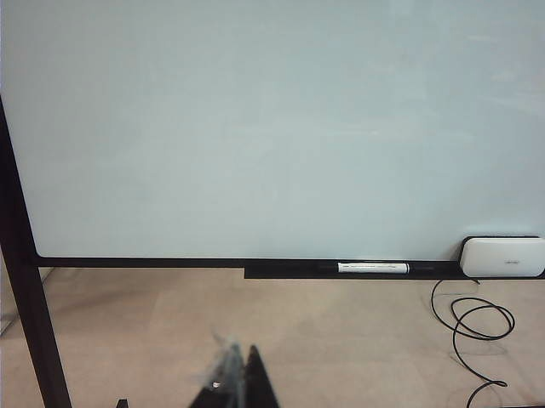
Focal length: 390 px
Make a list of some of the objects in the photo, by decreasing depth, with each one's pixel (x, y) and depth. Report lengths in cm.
- white device: [375, 268]; 57.7 cm
- white device: [480, 257]; 56.8 cm
- whiteboard: [392, 129]; 50.9 cm

